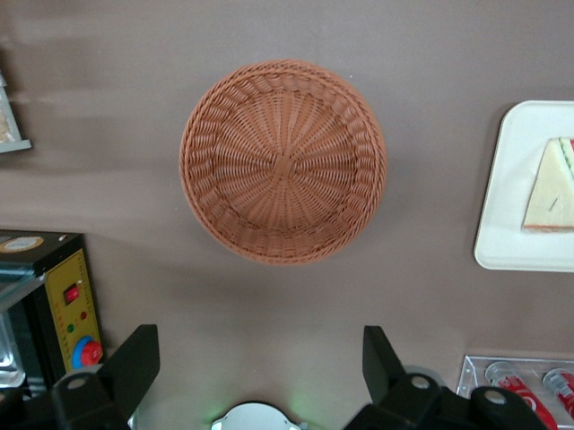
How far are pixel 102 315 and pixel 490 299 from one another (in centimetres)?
71.3

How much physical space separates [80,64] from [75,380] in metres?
0.549

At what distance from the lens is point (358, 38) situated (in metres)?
0.479

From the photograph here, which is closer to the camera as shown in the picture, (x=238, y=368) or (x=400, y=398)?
(x=400, y=398)

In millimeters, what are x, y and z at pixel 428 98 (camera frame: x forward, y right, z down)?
(501, 201, -175)

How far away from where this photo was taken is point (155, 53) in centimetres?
50.0

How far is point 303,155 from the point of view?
0.525 metres

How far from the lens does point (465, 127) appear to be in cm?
51.2

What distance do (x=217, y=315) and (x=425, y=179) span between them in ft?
1.430

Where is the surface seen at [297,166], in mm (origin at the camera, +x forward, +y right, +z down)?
(531, 12, -82)

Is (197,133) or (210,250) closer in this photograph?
(197,133)

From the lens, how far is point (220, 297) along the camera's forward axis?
24.99 inches

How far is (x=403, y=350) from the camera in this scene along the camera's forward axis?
652 mm

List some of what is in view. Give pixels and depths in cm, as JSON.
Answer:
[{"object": "cream tray", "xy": [511, 207], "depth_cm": 54.6}, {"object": "sandwich", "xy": [549, 188], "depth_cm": 53.2}, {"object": "reddish-brown wicker basket", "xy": [284, 160], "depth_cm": 53.0}]

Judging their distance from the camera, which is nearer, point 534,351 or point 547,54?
point 547,54

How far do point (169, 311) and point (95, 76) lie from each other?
41.4cm

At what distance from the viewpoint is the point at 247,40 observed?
1.600ft

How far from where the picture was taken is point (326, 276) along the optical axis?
608 mm
